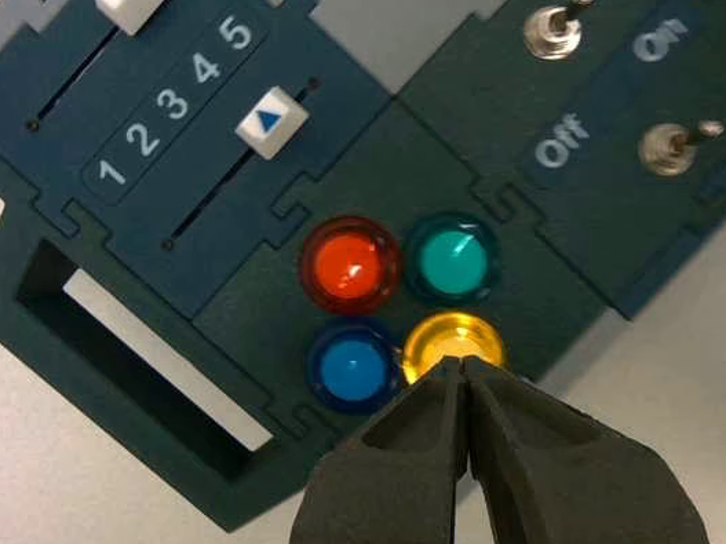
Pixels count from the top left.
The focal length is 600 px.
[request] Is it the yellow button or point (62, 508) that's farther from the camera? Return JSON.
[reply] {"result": "point (62, 508)"}
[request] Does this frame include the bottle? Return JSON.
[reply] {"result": false}
